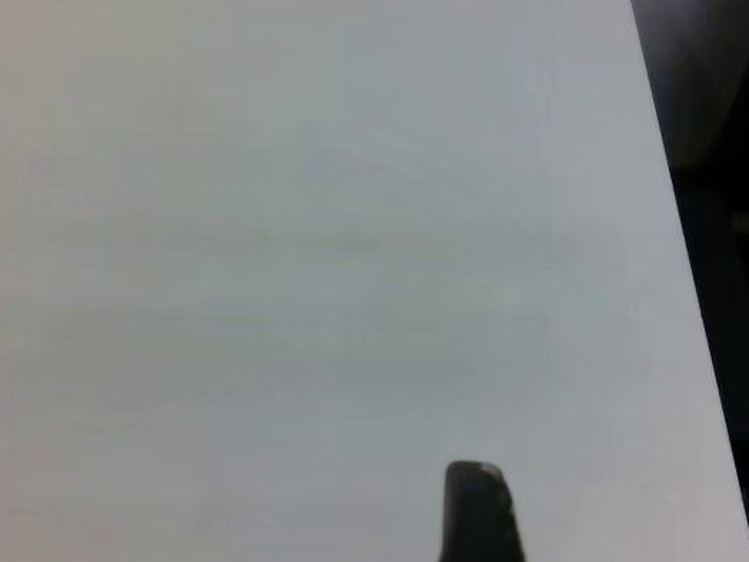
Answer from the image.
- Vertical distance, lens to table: 469 mm
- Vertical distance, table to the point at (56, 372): 0 mm
